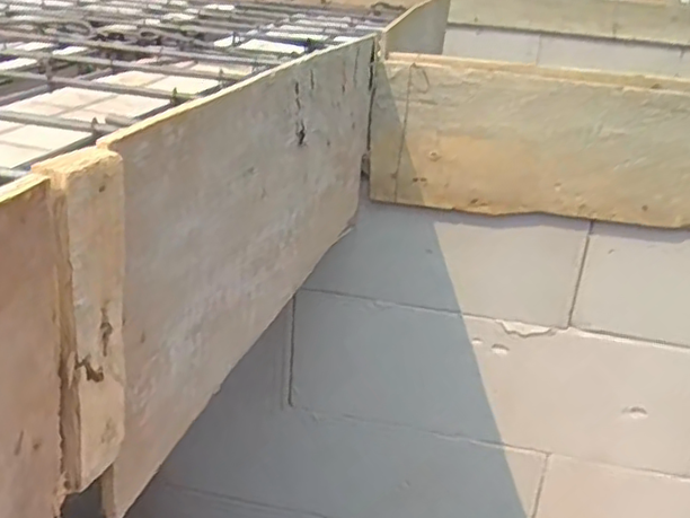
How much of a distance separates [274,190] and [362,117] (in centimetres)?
34.2

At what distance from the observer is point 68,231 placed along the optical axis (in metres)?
0.271

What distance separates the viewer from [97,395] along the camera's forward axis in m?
0.316

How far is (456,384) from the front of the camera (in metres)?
1.048

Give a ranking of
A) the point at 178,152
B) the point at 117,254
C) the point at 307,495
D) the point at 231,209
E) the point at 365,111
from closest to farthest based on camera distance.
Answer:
the point at 117,254 → the point at 178,152 → the point at 231,209 → the point at 365,111 → the point at 307,495

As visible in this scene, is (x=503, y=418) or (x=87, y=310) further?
(x=503, y=418)

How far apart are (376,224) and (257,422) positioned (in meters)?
0.397

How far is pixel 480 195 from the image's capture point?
3.188ft

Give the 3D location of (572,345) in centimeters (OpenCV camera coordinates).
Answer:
(30.1, 11.5, 97.3)

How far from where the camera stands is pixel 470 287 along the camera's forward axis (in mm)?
988

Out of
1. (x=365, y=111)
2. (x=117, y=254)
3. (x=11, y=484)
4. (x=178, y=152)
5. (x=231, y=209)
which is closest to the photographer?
(x=11, y=484)

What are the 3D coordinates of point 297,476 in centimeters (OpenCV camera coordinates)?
(-7.7, 35.1, 116.5)

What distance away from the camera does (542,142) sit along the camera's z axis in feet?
3.051

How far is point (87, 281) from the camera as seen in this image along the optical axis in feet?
0.943

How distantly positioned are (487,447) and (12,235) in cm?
92.9

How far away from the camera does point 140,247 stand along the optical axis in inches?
13.45

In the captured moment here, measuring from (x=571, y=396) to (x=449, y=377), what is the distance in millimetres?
172

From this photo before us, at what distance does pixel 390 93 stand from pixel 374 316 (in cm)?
31.3

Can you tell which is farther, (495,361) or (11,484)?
(495,361)

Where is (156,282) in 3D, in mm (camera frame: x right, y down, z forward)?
(-96, 12, 368)

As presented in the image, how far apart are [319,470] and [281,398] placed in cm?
13.2

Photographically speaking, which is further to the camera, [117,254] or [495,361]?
[495,361]

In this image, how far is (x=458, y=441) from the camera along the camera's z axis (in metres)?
1.081
